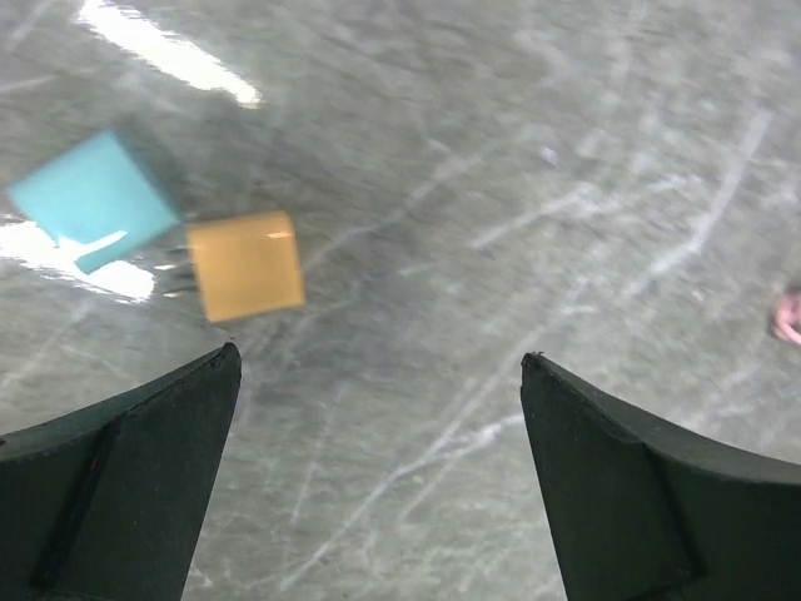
### Looking at a transparency of this image from the side where it reads correctly, is the yellow plug to the right or left?
left

### Hooking the teal socket block at [89, 200] and towing it rightward across the picture would take it which way, toward the centre or away from the centre?
toward the centre

### In the camera image, the teal socket block at [89, 200] is absent from which side of the yellow plug: left or right?
right

